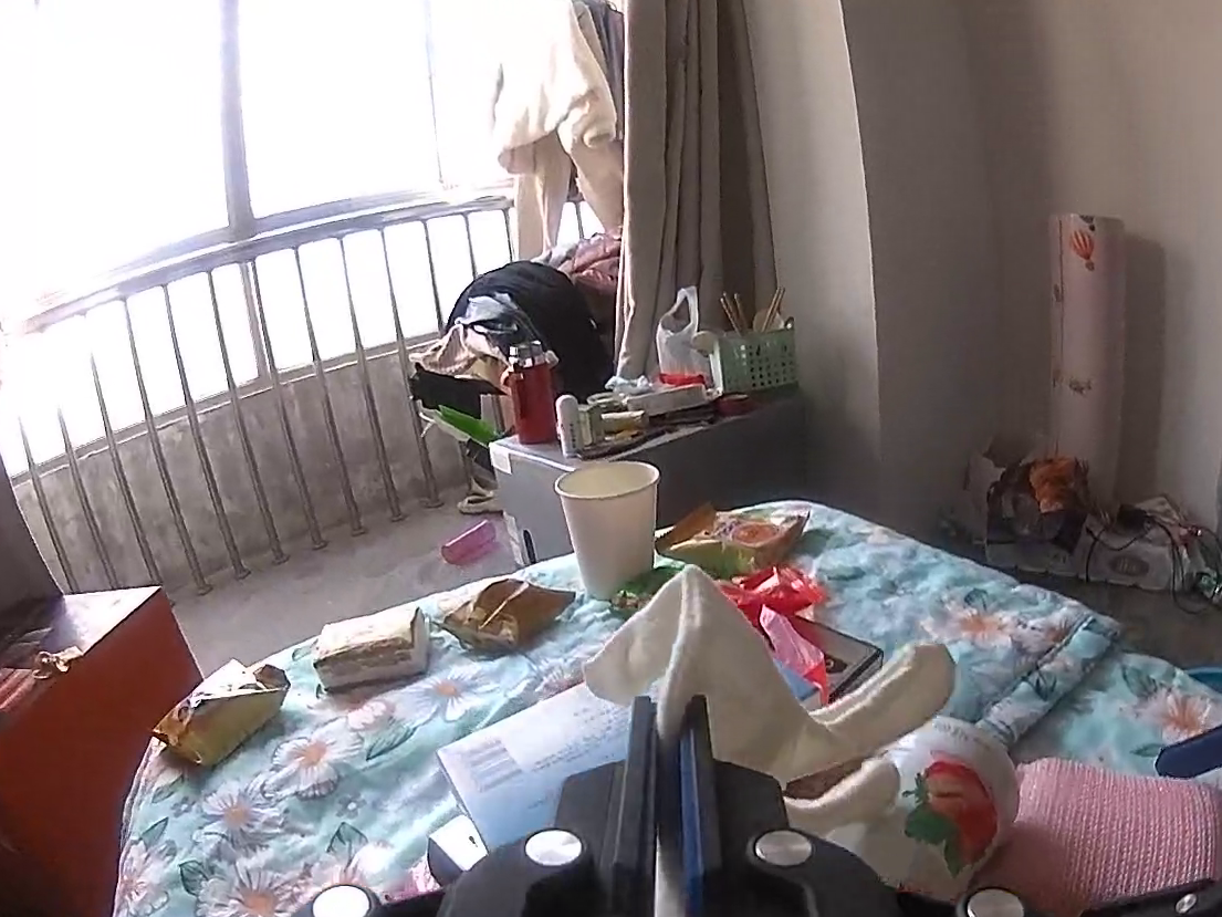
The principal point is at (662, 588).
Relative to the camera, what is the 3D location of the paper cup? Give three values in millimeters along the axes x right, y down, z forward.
(-41, -32, 435)

